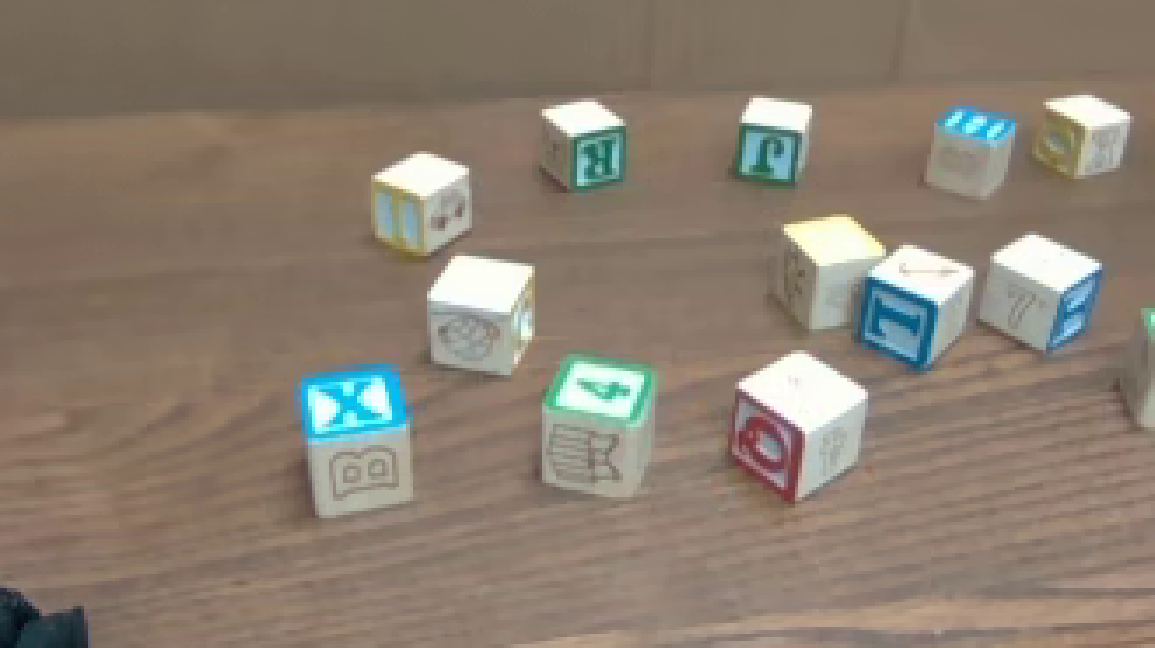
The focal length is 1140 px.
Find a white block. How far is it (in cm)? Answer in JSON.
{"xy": [481, 292], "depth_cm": 40.0}
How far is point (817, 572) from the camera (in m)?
0.330
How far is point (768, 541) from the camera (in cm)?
34.1
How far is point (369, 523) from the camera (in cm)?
34.3
